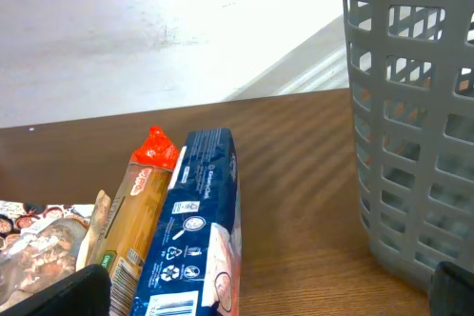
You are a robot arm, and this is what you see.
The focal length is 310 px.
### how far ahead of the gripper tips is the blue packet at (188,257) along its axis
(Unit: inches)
Roughly 3.9 inches ahead of the tips.

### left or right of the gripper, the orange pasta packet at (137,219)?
The orange pasta packet at (137,219)? left.

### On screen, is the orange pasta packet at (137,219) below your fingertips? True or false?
False.

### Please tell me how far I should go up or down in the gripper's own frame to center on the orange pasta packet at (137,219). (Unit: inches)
Move the gripper 3.4 inches down.

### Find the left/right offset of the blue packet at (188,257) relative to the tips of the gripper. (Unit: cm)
It comes to 6.5 centimetres to the left.

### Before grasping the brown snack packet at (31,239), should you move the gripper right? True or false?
False

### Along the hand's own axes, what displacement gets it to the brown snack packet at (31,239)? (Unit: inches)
Go 9.7 inches to the left, 4.8 inches down and 6.8 inches forward.

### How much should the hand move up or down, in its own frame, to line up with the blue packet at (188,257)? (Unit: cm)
In the end effector's frame, the vertical correction needed to align with the blue packet at (188,257) is 7.8 centimetres down.

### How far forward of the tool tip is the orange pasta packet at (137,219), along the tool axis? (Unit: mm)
Roughly 156 millimetres ahead of the tips.

